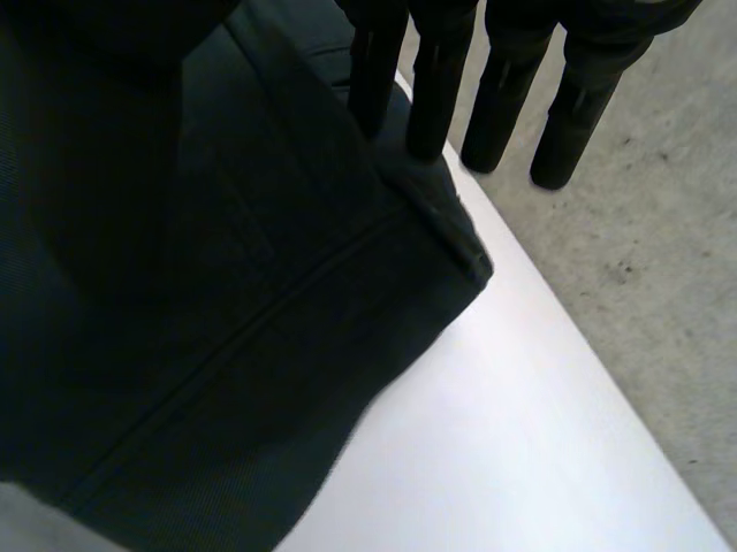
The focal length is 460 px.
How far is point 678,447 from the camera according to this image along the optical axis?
1.443 feet

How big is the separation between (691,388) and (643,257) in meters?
0.134

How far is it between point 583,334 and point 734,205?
182 millimetres

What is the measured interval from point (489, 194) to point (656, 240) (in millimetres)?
187

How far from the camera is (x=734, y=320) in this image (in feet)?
1.356

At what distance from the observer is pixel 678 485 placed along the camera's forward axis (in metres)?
0.421

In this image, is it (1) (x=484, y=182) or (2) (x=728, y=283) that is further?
(1) (x=484, y=182)

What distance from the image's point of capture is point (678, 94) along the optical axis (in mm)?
439

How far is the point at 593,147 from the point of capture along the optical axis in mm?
487

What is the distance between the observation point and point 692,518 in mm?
406

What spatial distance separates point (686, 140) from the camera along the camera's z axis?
43.5cm

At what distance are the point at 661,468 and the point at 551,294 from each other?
0.190 metres

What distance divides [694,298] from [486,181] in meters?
0.253

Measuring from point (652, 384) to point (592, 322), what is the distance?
81mm

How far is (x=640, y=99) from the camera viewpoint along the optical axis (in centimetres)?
45.9

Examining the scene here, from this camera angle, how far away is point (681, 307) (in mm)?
438

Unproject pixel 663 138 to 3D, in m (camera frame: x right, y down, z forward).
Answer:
(0.298, -0.133, 0.447)

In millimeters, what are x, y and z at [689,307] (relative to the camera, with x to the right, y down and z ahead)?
(314, 34, 434)

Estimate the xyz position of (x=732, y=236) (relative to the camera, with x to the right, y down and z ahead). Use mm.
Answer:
(339, -33, 414)

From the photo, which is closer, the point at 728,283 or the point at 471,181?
the point at 728,283
